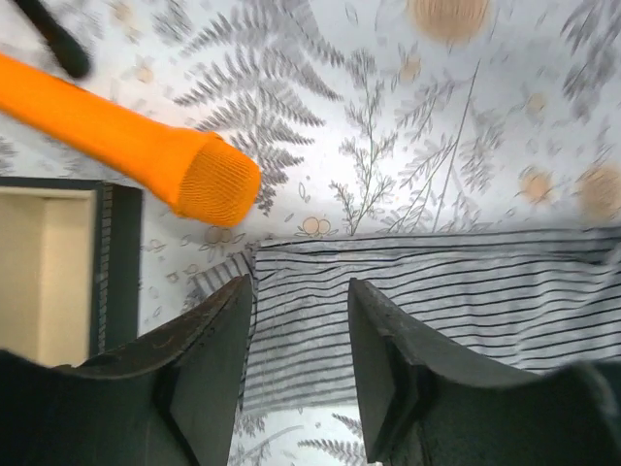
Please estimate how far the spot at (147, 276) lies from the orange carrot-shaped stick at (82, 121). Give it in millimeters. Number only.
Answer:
96
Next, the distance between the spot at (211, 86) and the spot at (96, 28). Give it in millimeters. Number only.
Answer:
82
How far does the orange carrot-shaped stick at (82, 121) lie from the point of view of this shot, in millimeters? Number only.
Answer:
222
